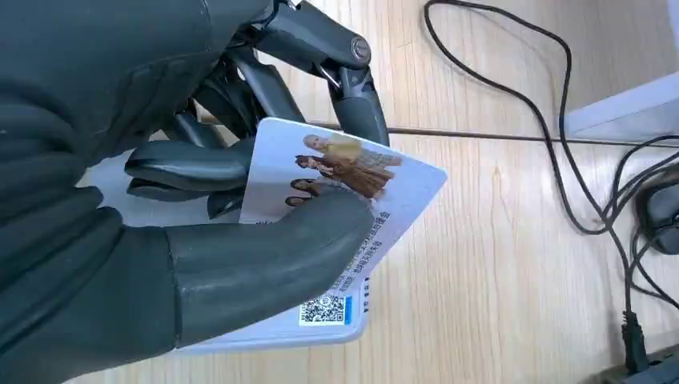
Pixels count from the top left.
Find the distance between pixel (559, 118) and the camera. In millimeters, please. Approx. 324 millimeters.
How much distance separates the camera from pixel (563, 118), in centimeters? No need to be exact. Approx. 32 centimeters.
